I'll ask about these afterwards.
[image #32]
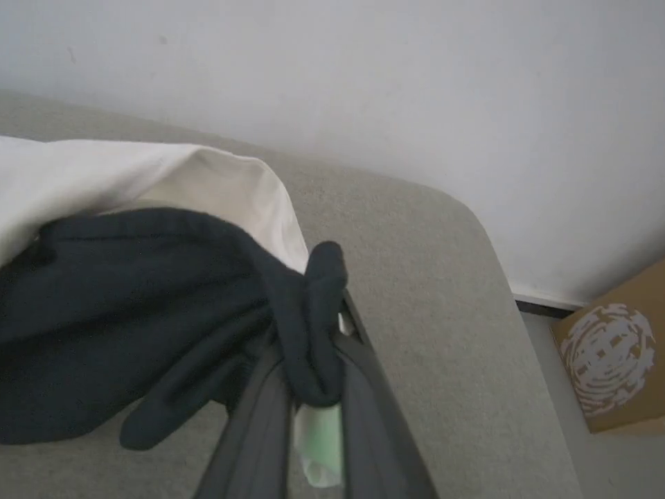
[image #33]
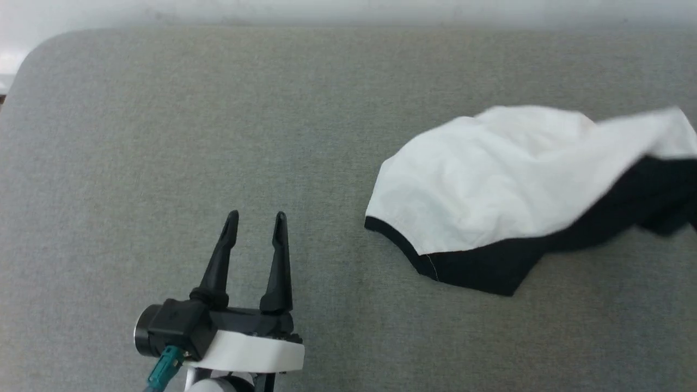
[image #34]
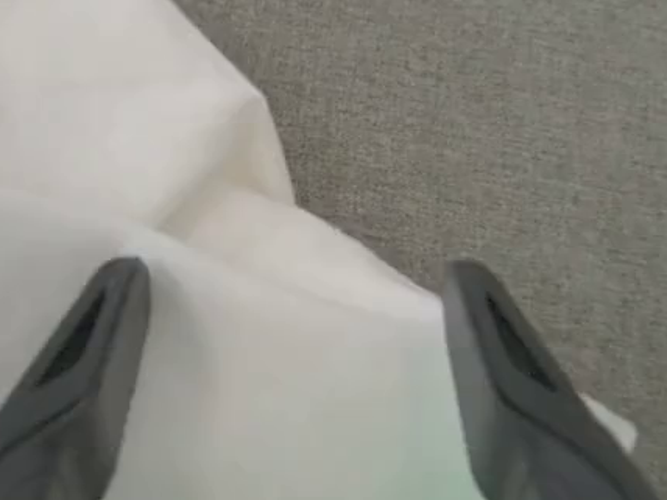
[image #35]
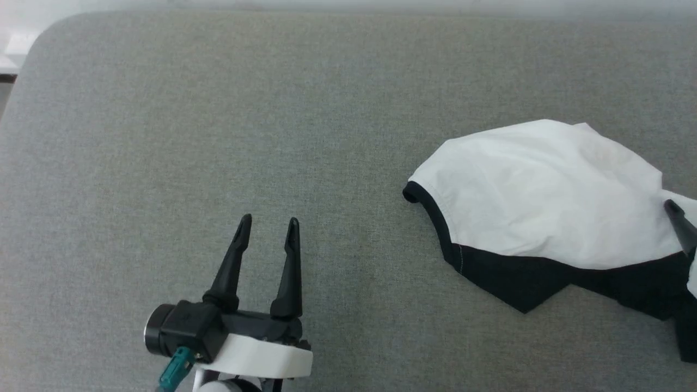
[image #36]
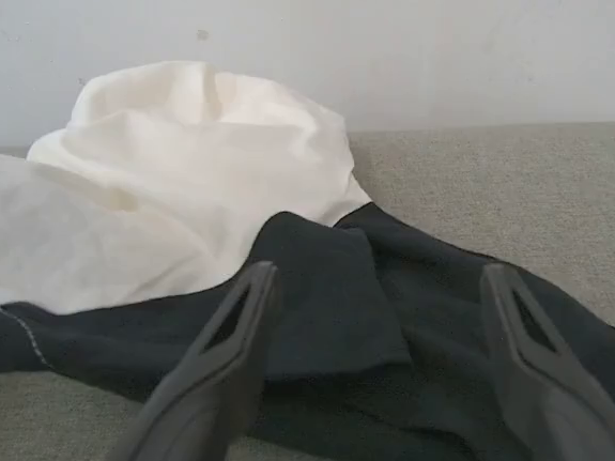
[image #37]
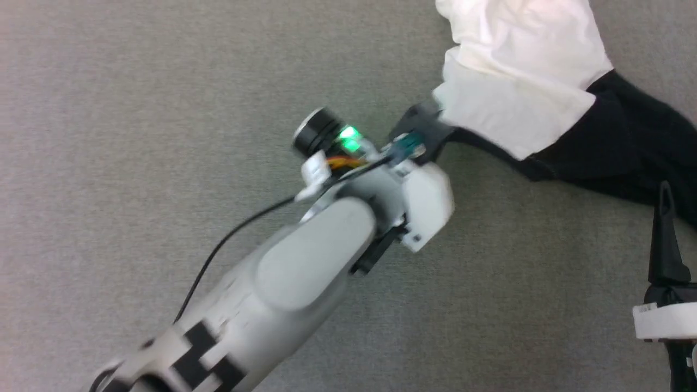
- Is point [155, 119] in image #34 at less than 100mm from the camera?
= No
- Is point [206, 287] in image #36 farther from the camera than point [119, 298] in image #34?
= Yes
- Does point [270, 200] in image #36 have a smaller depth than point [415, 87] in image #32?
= Yes
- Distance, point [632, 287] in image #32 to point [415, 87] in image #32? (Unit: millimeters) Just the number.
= 609
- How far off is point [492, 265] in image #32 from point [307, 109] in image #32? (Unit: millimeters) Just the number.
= 307
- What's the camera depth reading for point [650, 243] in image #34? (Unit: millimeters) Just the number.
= 199
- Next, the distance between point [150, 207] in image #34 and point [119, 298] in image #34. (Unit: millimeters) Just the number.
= 37
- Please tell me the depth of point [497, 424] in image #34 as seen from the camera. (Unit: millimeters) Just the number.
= 87
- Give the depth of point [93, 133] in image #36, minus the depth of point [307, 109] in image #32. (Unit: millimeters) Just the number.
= -186
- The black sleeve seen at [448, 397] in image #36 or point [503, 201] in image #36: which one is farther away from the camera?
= point [503, 201] in image #36
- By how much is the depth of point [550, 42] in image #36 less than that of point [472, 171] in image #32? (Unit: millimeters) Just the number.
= 70
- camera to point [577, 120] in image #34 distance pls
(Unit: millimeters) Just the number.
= 205
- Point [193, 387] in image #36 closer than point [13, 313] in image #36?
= Yes
